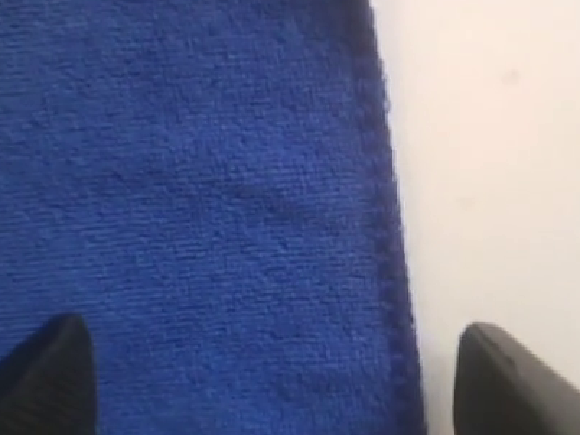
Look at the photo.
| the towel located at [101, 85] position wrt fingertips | left 0.031 meters, up 0.043 meters and forward 0.030 meters |
